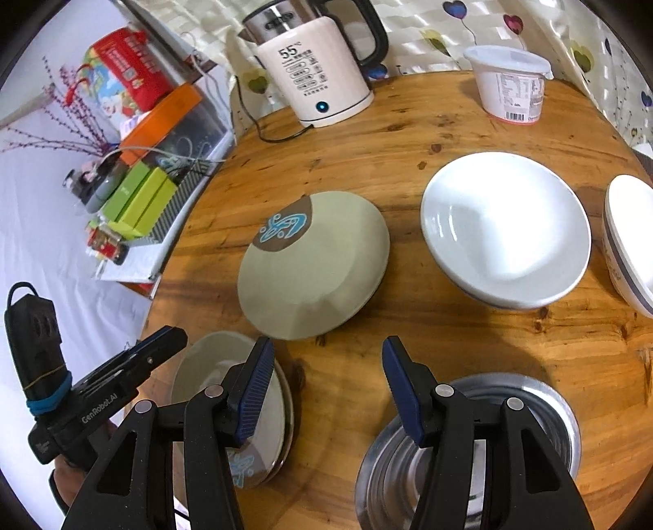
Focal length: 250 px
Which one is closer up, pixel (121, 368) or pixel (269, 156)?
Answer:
pixel (121, 368)
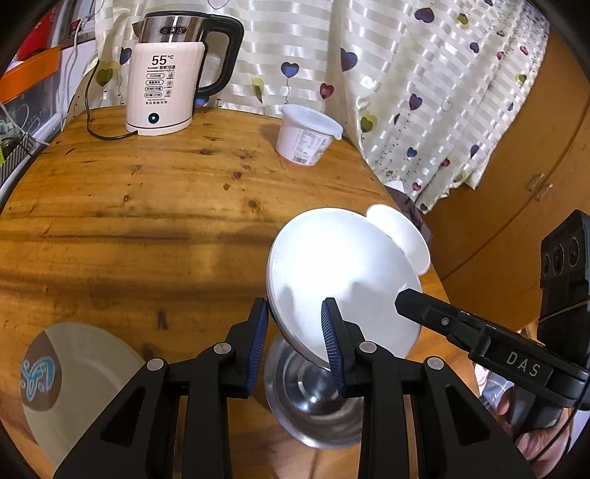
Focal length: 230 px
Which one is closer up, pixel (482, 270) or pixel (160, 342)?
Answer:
pixel (160, 342)
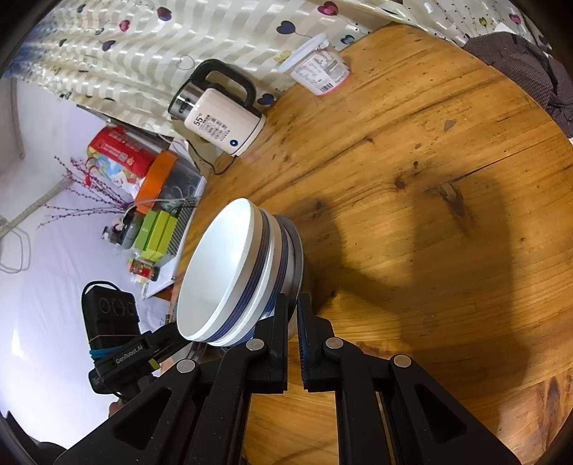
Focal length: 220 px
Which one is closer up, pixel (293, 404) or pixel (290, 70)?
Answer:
pixel (293, 404)
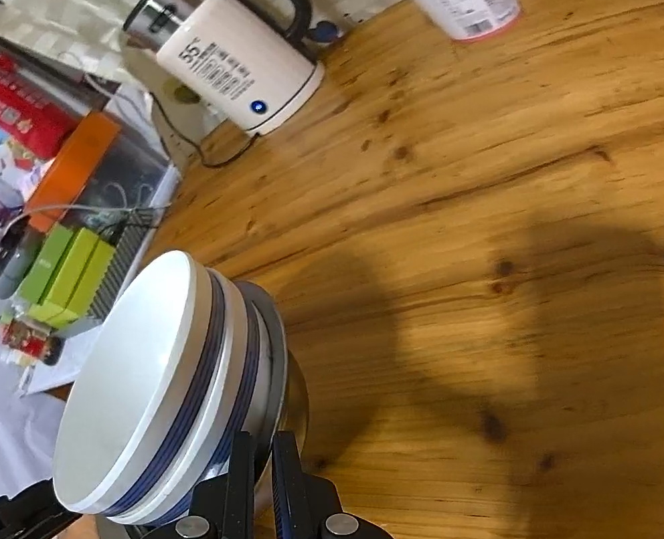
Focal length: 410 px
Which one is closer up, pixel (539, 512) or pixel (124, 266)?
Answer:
pixel (539, 512)
